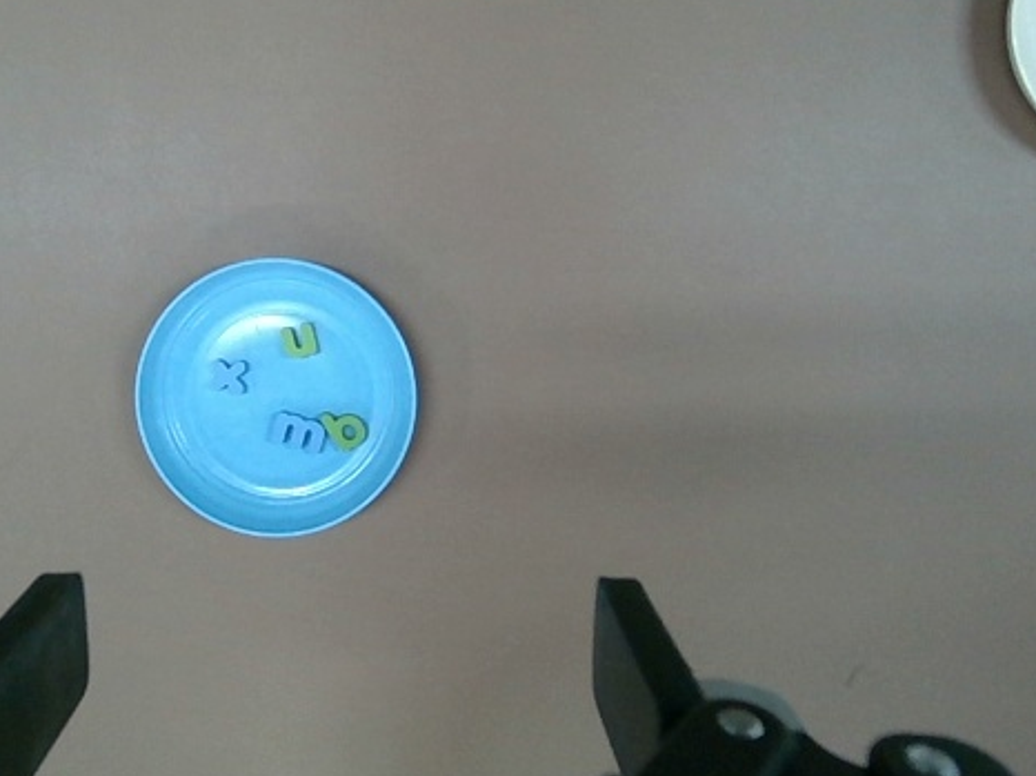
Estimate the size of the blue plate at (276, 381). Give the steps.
Physical size ≈ 19.8 cm
Opposite edges: (136, 396), (414, 396)
Apparent size = 414 - 136 = 278 px
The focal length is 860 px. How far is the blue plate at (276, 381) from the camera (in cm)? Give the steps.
Distance = focal length × physical size / apparent size = 860 × 19.8 / 278 = 61.3 cm
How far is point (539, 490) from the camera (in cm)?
63.8
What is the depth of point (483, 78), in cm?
62.0
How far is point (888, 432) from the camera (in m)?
0.64
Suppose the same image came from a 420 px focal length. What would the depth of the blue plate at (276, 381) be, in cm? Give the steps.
Distance = focal length × physical size / apparent size = 420 × 19.8 / 278 = 29.9 cm
